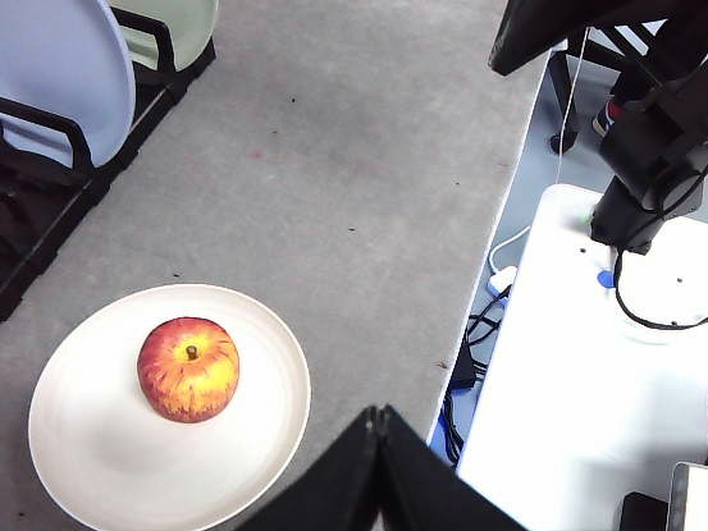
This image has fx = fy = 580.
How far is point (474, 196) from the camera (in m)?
0.591
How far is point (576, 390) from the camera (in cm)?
49.3
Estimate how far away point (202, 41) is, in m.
0.596
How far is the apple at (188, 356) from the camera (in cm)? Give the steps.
Actual size ≈ 7.8 cm
Endpoints: (188, 317), (188, 421)
Size in the image = 421 - 317 = 104 px
Depth = focal length × actual size / size in the image = 580 × 7.8 / 104 = 43.5 cm
